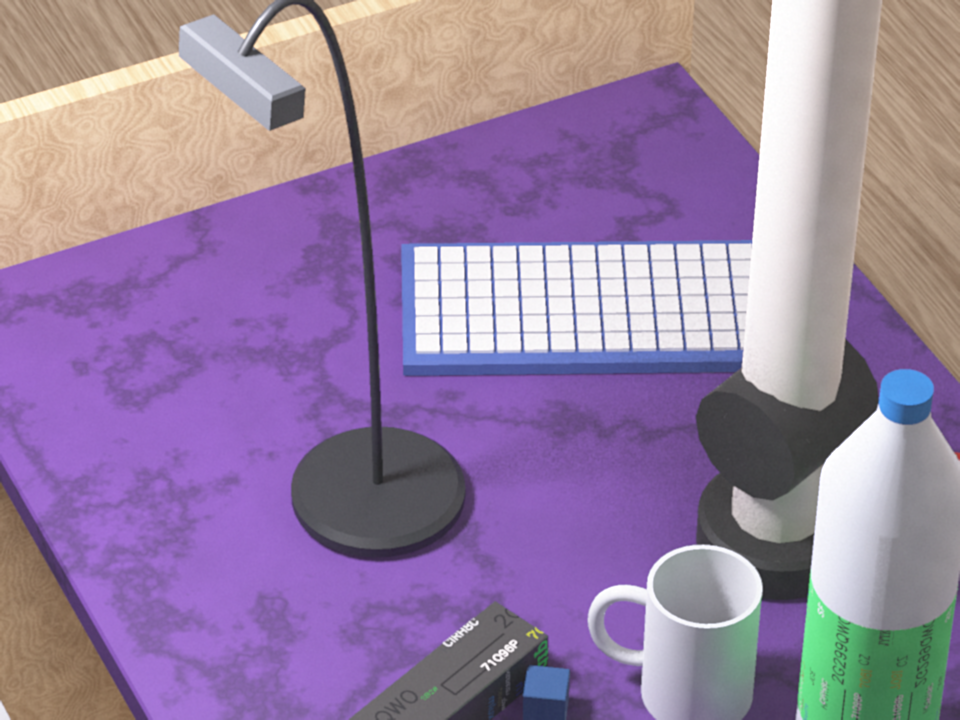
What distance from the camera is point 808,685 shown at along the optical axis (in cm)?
218.1

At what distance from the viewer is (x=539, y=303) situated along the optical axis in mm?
2527

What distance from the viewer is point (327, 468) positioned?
2400 mm

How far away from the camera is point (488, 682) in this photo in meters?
2.232

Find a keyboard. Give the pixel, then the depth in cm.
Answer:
[574,307], 252.9 cm

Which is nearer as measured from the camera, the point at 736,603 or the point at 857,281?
the point at 736,603

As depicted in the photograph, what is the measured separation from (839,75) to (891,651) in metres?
0.345

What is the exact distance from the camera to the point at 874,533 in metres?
2.056

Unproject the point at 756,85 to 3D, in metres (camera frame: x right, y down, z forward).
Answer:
(0.306, -0.303, 3.928)

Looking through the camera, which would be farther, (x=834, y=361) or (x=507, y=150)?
(x=507, y=150)

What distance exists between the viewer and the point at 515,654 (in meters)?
2.250

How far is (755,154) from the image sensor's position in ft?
8.791

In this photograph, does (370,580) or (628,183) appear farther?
(628,183)

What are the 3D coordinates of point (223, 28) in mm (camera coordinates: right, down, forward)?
(-151, -195, 2092)

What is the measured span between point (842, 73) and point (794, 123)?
4.7cm

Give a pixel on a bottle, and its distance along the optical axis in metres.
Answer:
[884, 566], 2.071 metres

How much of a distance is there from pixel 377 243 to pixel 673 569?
465 millimetres

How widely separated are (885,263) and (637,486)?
134.4 centimetres

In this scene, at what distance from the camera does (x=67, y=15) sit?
401.3cm
